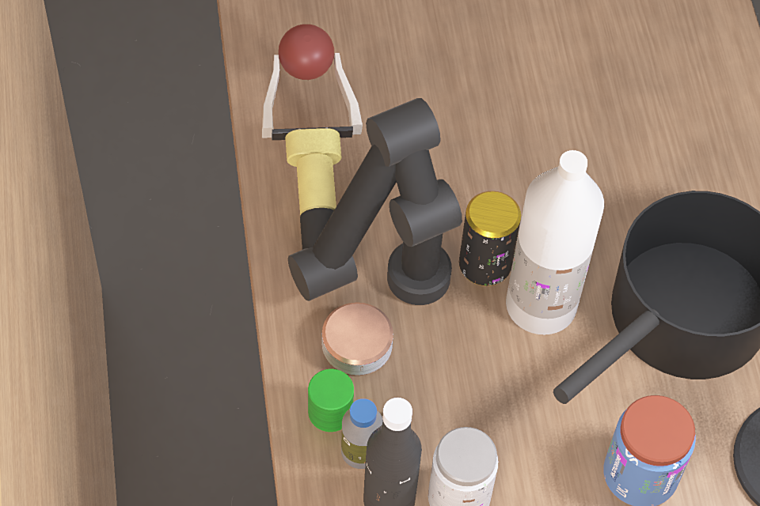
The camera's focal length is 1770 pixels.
The camera sees the can @ <489, 238> at a depth of 7 ft.
From the look of it, the cylinder @ <329, 398> is 7 ft from the camera.
From where the picture was taken, the pot @ <688, 286> is about 7 ft away.
From the look of it, pixel <488, 360> is 7 ft from the camera.
